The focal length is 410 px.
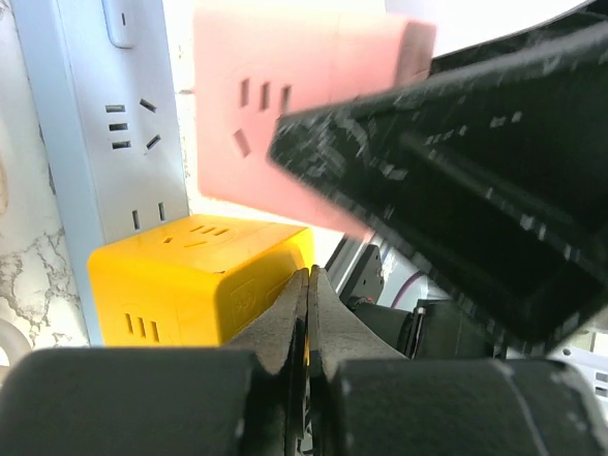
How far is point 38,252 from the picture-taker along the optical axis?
153 mm

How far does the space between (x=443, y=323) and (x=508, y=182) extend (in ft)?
0.922

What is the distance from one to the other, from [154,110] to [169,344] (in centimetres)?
8.9

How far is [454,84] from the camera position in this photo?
3.16 inches

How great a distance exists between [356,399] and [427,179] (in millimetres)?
69

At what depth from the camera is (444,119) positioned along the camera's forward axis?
0.281ft

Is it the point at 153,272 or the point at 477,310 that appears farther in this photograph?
the point at 153,272

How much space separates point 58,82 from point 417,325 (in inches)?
12.70

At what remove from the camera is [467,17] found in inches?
17.86

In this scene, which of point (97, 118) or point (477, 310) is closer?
point (477, 310)

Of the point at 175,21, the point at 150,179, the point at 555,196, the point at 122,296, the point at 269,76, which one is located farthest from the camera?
the point at 175,21

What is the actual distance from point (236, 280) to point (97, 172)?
6.6 centimetres

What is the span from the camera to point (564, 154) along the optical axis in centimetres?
7.9

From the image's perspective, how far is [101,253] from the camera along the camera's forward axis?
0.460ft

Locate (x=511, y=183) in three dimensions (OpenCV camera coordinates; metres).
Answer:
(0.044, -0.009, 0.085)

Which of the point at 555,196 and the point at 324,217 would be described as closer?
the point at 555,196

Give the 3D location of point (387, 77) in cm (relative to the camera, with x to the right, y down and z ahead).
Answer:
(2.0, -3.6, 9.5)

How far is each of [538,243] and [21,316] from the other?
0.560 feet

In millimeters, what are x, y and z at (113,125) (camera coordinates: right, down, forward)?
(-68, -36, 144)

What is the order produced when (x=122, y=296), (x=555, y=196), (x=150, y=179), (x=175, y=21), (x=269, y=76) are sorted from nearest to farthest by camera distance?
(x=555, y=196) → (x=269, y=76) → (x=122, y=296) → (x=150, y=179) → (x=175, y=21)

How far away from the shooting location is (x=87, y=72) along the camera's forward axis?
0.134 m

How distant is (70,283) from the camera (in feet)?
0.542

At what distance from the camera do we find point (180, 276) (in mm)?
122
